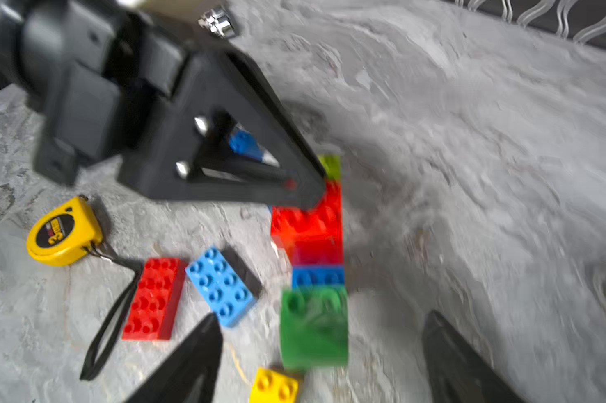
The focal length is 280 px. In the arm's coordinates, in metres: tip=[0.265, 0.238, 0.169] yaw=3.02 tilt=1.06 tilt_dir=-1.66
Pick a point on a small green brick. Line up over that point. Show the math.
Small green brick: pixel (313, 319)
Spot straight below the gripper: (330, 342)
Offset right in the image: about -0.008 m
Offset up in the image: about 0.008 m
Image right, in the arm's axes = (cos(yaw), sin(yaw)) = (cos(3.02), sin(3.02)) = (-0.993, 0.121)
Image up, in the arm's axes = (-sin(yaw), cos(yaw)) = (-0.121, -0.993)
Move = offset right * image right + offset up * image up = -0.008 * (-0.993, 0.121) + 0.008 * (-0.121, -0.993) = (0.007, -0.009) m
Target = tip + move = (0.265, 0.238) + (0.007, -0.009) = (0.272, 0.229) m
Length of the move = sqrt(0.007^2 + (-0.009)^2) = 0.011 m
Already lined up (within 0.02 m)? 0.011 < 0.02, so yes
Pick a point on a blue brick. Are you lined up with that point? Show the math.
Blue brick: pixel (217, 282)
Spot straight below the gripper: (330, 342)
Offset right in the image: about -0.104 m
Offset up in the image: about 0.050 m
Image right, in the arm's axes = (cos(yaw), sin(yaw)) = (cos(3.02), sin(3.02)) = (-0.993, 0.121)
Image up, in the arm's axes = (-sin(yaw), cos(yaw)) = (-0.121, -0.993)
Move = offset right * image right + offset up * image up = -0.104 * (-0.993, 0.121) + 0.050 * (-0.121, -0.993) = (0.097, -0.062) m
Target = tip + move = (0.265, 0.238) + (0.097, -0.062) = (0.362, 0.176) m
Length of the move = sqrt(0.097^2 + (-0.062)^2) = 0.115 m
Lined up (within 0.02 m)? 0.115 >= 0.02, so no
